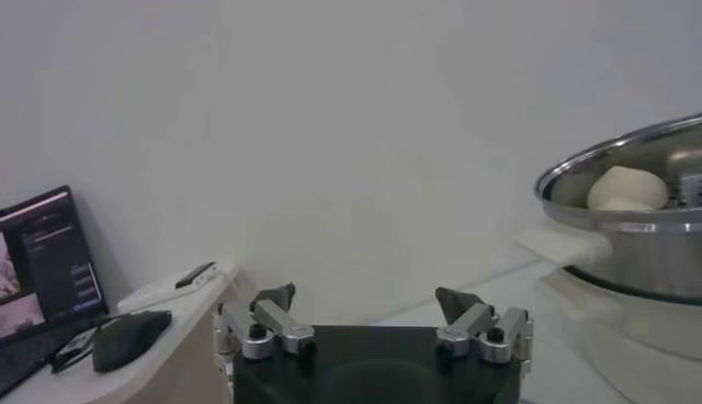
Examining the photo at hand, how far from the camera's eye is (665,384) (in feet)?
1.013

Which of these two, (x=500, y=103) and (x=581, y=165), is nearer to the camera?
(x=581, y=165)

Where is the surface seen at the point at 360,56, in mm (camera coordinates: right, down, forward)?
(13, -249, 613)

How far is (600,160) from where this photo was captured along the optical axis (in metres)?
0.439

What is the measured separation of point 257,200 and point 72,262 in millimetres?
360

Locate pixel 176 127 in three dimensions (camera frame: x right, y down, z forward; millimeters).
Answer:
(-315, -134, 639)

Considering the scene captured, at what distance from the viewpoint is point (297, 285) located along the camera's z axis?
2.255 ft

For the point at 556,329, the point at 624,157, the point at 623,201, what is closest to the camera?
the point at 623,201

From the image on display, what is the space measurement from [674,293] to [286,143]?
1.789 ft

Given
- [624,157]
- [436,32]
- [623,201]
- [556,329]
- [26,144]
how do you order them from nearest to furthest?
[623,201] < [624,157] < [556,329] < [436,32] < [26,144]

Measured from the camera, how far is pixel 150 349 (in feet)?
1.393

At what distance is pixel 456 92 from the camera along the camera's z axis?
0.620 metres

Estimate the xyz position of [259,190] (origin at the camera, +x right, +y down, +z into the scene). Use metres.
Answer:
(-0.170, -0.023, 0.657)

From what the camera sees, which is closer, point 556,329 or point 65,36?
point 556,329

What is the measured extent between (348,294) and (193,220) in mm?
322

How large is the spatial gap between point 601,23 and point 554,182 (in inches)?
14.22

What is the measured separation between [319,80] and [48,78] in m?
0.478

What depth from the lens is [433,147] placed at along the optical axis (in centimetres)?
63.8

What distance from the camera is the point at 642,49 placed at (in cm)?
59.3

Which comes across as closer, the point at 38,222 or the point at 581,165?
the point at 581,165

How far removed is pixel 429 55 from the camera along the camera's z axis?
0.611 m

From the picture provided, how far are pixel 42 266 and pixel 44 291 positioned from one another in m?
0.047

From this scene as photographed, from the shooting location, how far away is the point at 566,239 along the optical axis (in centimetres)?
31.9
